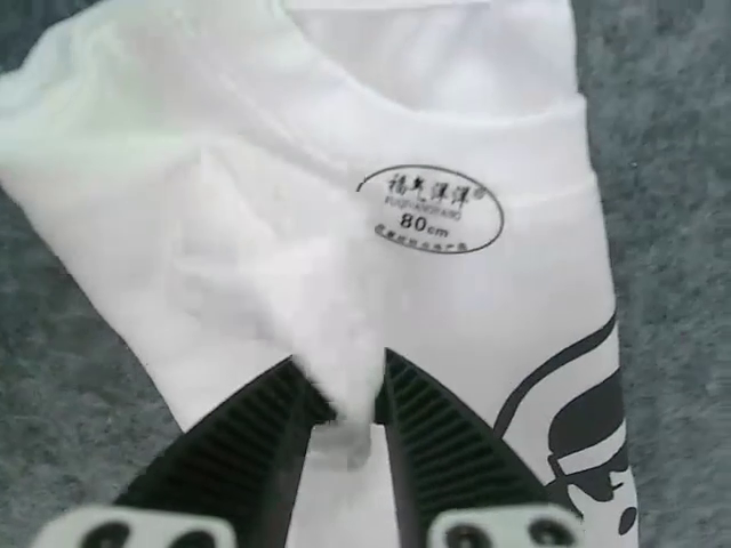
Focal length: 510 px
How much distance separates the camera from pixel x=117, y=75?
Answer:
Approximately 11 centimeters
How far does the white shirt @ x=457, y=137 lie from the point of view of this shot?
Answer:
Approximately 12 centimeters
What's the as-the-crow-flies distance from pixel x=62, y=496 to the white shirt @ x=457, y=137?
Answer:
Approximately 17 centimeters
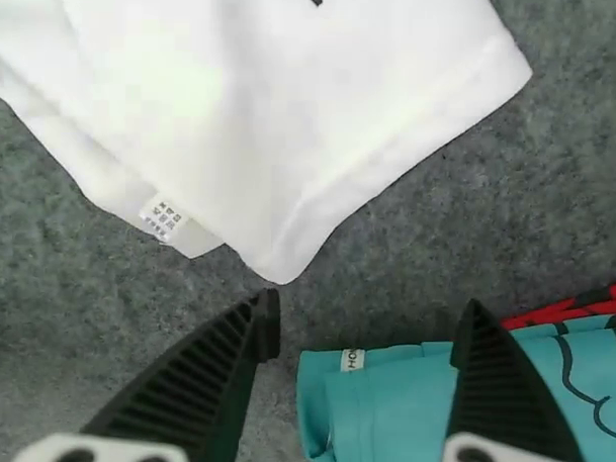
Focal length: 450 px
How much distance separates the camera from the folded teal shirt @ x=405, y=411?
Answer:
Approximately 19 centimeters
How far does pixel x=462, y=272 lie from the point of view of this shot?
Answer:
Approximately 21 centimeters
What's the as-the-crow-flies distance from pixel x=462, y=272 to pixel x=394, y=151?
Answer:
Approximately 7 centimeters
